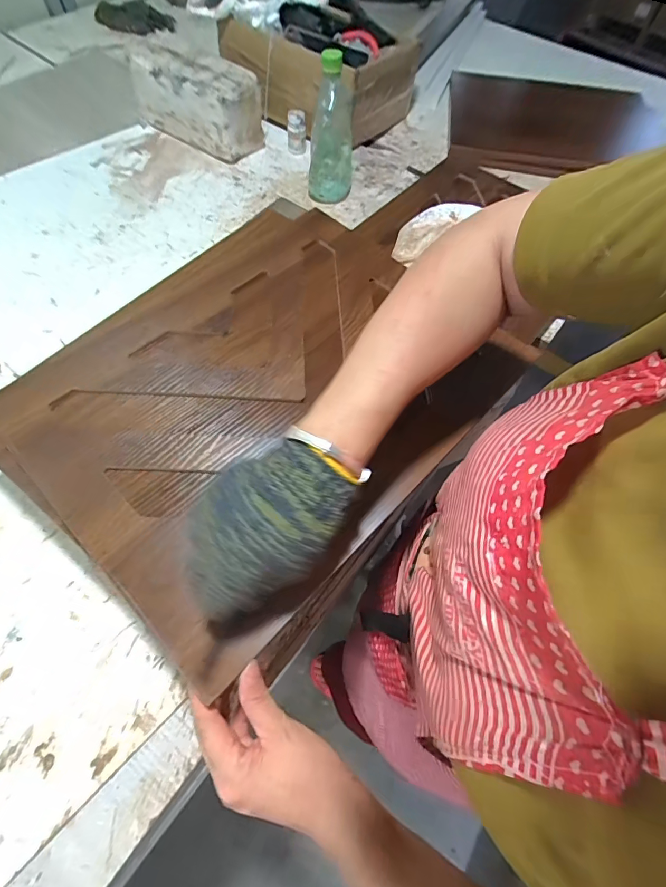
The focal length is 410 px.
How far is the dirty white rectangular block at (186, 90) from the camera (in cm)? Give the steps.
Opposite edges: (125, 58), (262, 126)
Physical size ~ 27.4 cm
Size in pixels = sqrt((262 - 125)**2 + (126 - 58)**2) = 153 px
Depth = focal length * physical size / size in pixels = 410 * 27.4 / 153 = 73.4 cm
